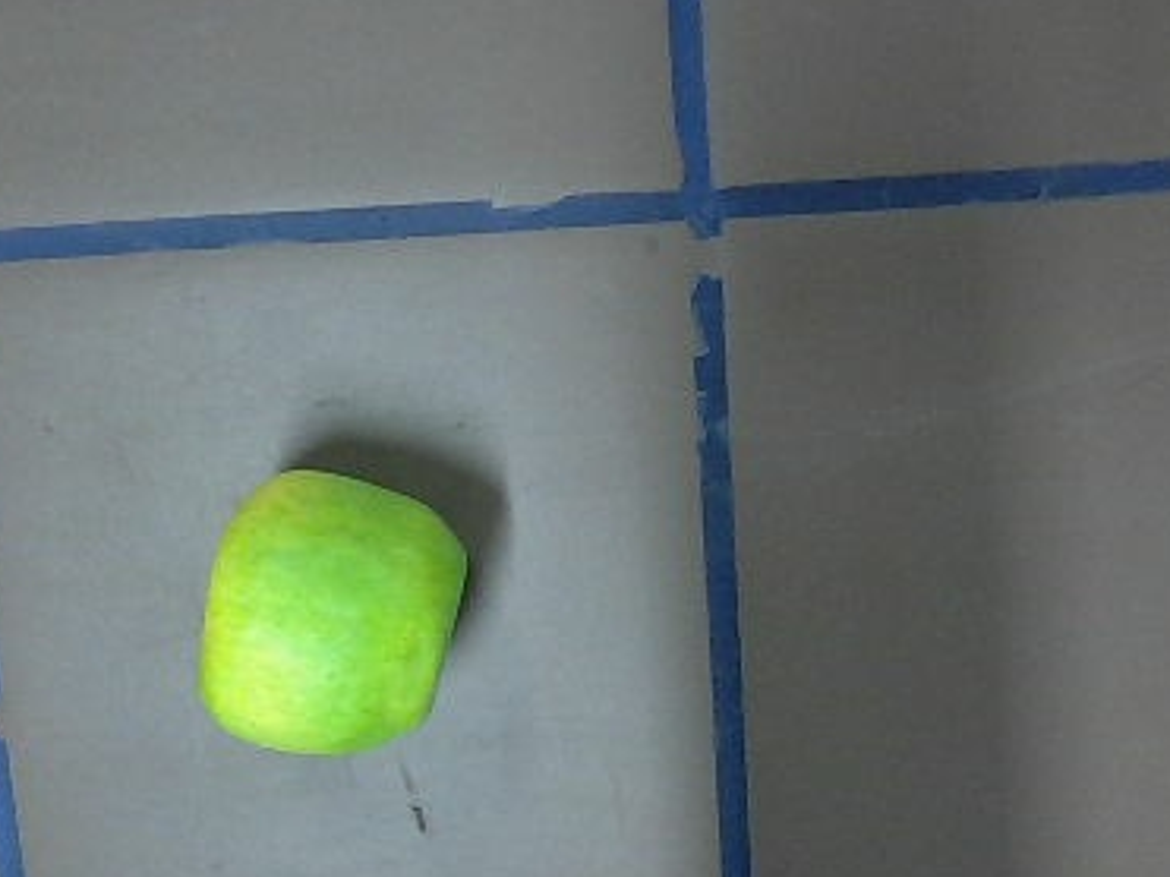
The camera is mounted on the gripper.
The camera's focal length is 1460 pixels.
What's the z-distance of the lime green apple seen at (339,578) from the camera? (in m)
0.390 meters.
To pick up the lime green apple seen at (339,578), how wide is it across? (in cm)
6.5 centimeters.
